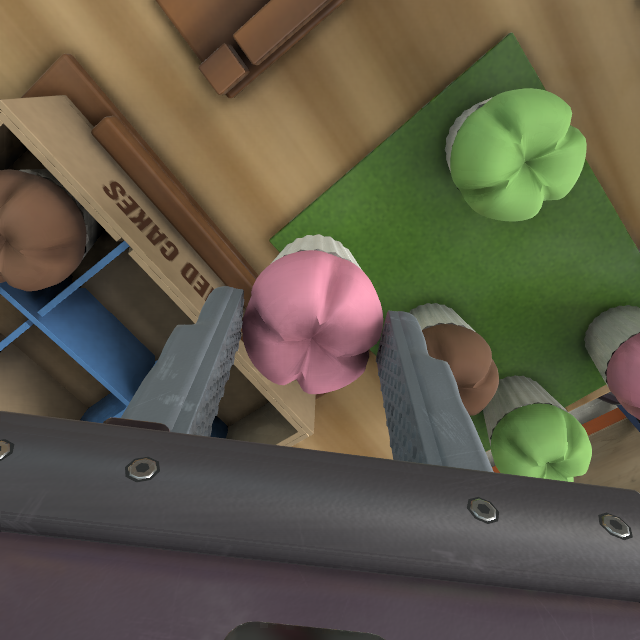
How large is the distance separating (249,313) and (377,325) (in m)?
0.044

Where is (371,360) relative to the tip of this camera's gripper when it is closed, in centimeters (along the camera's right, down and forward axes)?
(3.5, 2.4, 13.2)

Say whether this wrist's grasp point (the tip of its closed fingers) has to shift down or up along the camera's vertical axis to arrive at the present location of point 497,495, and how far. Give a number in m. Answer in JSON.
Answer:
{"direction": "down", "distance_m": 0.026}

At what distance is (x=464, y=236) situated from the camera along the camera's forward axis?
0.834 feet

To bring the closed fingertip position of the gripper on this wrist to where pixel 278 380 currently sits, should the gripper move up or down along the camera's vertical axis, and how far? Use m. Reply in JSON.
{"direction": "down", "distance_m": 0.019}

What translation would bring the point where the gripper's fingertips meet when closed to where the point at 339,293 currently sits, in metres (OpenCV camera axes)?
(0.009, -0.010, -0.016)

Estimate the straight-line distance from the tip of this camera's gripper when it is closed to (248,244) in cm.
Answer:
11.4

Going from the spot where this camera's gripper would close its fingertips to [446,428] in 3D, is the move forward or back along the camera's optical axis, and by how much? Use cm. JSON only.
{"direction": "back", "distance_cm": 5.7}

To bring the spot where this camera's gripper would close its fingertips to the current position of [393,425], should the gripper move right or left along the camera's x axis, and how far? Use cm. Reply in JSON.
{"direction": "right", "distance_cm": 2.3}

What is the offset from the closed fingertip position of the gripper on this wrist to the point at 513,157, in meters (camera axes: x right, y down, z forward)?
(0.076, -0.063, 0.015)

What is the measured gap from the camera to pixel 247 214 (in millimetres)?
255

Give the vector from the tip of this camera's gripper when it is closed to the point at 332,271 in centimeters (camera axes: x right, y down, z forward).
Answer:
(0.7, -1.8, -0.9)

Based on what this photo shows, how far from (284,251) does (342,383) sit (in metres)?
0.058

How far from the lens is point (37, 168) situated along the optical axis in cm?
23.4

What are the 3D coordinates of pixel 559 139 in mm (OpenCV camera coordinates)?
(88, -66, 174)

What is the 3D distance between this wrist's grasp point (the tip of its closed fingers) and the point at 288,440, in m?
0.108

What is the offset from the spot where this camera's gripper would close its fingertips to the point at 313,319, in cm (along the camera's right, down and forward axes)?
(0.1, -0.2, -1.7)

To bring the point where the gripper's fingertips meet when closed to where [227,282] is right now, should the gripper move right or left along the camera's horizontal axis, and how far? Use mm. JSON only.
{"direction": "left", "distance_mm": 46}

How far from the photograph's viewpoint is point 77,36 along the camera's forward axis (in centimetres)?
21.8

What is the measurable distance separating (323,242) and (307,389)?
58mm
